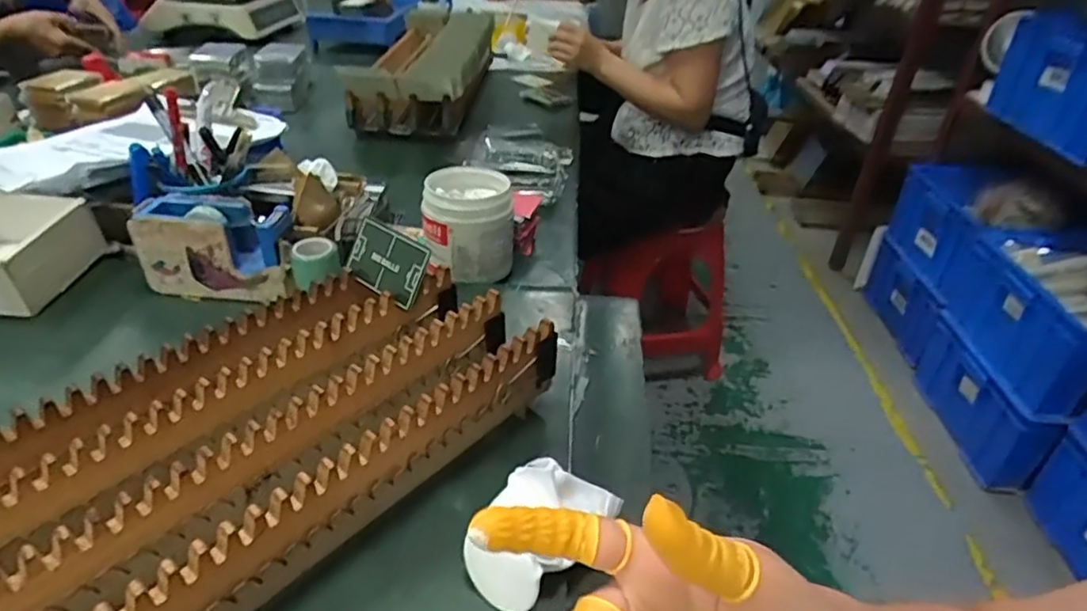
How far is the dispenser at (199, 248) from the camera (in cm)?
60.0
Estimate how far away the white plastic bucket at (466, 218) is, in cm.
67.5
